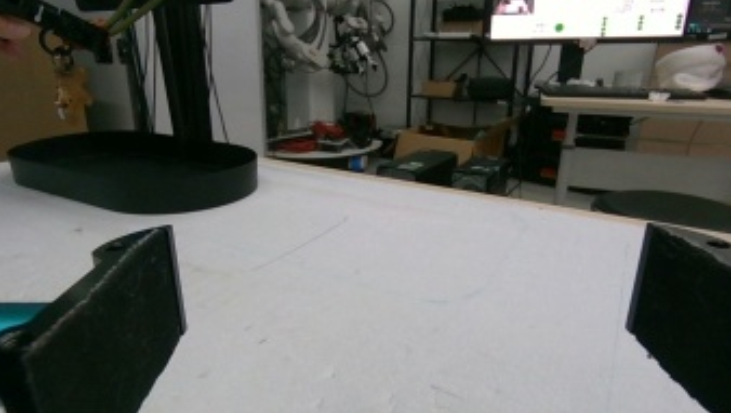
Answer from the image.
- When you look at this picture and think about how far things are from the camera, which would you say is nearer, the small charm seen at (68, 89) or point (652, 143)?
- That would be the small charm seen at (68, 89).
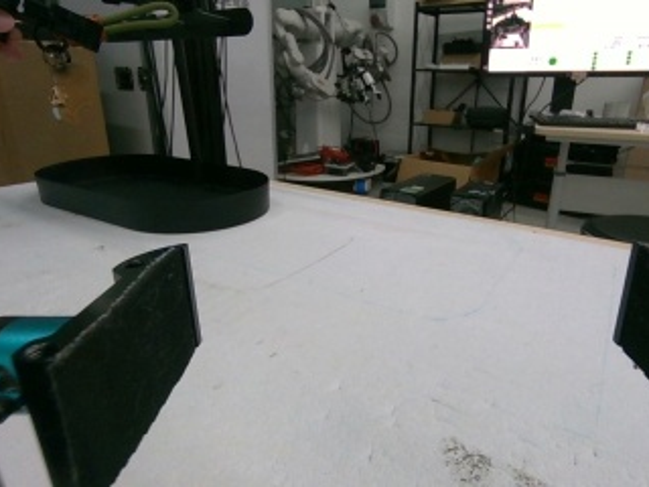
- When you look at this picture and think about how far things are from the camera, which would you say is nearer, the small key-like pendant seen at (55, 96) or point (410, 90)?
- That would be the small key-like pendant seen at (55, 96).
